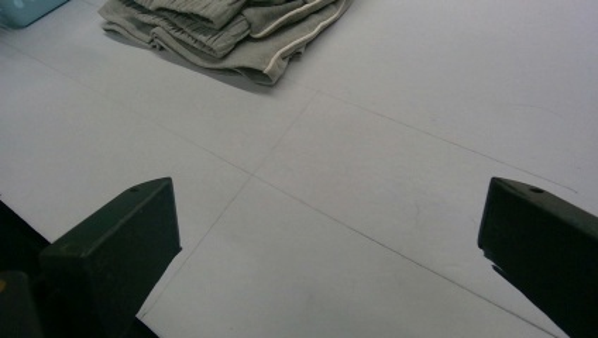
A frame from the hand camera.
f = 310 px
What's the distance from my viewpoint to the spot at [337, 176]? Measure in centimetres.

21.2 cm

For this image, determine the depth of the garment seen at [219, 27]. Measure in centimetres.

25.0 cm

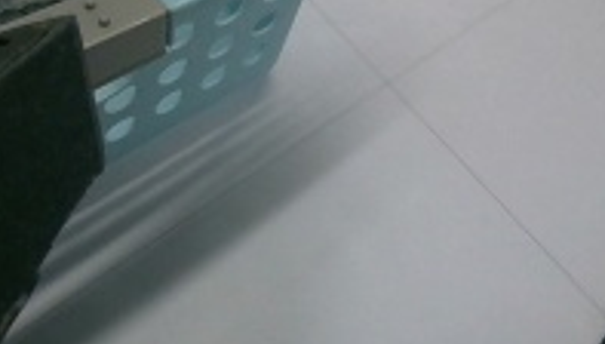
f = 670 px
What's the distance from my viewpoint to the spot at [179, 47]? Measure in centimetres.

16.0 cm

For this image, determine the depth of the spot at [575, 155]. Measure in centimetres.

23.3 cm

